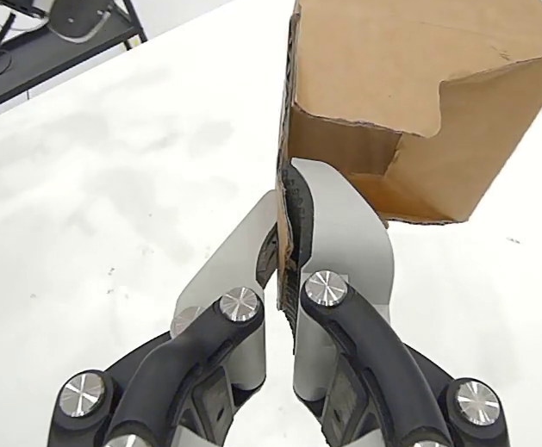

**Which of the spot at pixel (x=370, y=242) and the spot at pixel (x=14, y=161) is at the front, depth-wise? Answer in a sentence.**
The nearer one is the spot at pixel (x=370, y=242).

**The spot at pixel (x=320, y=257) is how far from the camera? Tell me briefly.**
97 mm, roughly.

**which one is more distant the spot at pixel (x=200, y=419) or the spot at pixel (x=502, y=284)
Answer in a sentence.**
It's the spot at pixel (x=502, y=284).

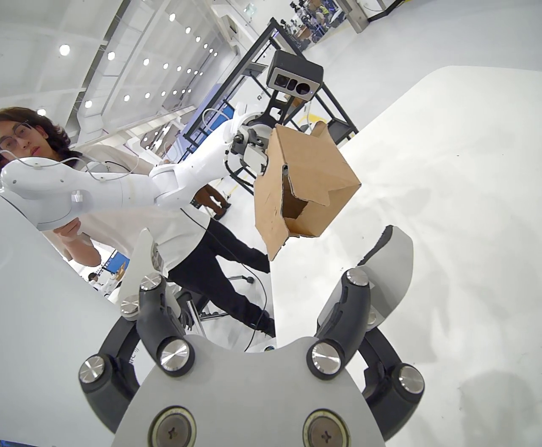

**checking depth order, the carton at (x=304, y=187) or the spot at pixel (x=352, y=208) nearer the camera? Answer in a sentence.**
The closer one is the carton at (x=304, y=187).

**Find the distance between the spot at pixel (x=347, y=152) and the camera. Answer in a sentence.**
I'd estimate 537 mm.

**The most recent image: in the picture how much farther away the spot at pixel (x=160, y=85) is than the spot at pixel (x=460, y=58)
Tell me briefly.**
3605 mm farther.

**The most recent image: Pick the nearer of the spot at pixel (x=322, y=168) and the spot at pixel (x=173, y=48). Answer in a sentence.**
The spot at pixel (x=322, y=168) is nearer.

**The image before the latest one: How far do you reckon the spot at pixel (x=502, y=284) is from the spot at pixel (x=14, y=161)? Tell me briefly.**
Approximately 542 mm.

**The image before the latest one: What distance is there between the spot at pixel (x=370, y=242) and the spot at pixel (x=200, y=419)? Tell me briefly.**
Roughly 51 mm.

